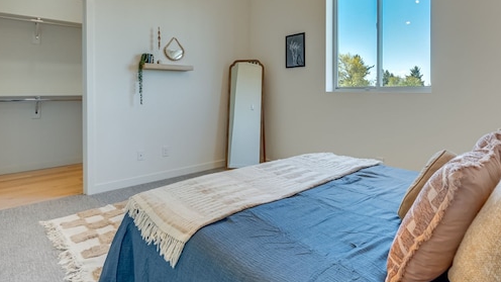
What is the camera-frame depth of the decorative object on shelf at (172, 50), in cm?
380.5
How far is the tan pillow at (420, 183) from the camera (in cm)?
122.2
